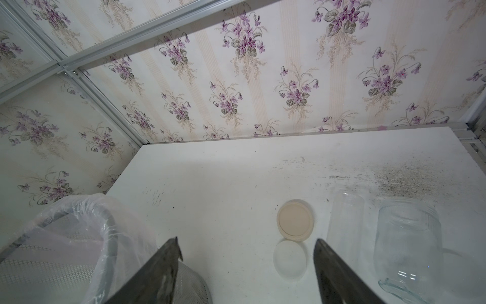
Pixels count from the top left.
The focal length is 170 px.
Input: Looking at this image, if the gripper moves 130 mm forward, will the fingertips travel beyond the whitish lid at pixel 289,257?
Output: No.
Input: Would the fingertips end up short of the tan lid at pixel 295,221 if the gripper moved forward exactly 400 mm?
Output: No.
Input: Is the tan lid at pixel 295,221 to the right or left of the gripper in the image?
Output: Right.
Input: From the whitish lid at pixel 289,257, is the gripper toward the left or right edge of the image?
Output: Left.
